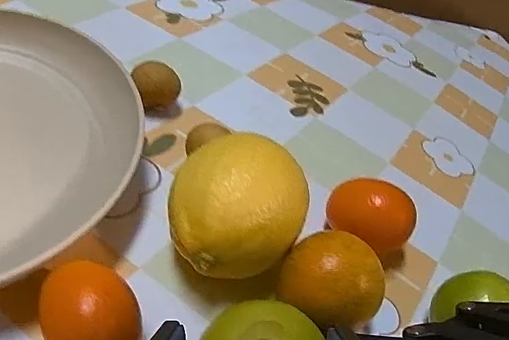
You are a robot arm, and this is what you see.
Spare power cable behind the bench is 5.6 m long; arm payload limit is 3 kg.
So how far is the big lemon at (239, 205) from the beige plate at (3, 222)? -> 100 millimeters
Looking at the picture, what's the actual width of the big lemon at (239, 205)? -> 57 millimeters
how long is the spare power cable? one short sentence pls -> The spare power cable is 5.6 m long.
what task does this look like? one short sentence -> It looks like a fruit pick-up task on a table, possibly moving fruit onto the plate.
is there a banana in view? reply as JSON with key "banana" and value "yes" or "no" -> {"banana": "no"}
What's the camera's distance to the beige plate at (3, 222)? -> 200 millimeters
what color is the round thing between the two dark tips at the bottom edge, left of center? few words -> Green
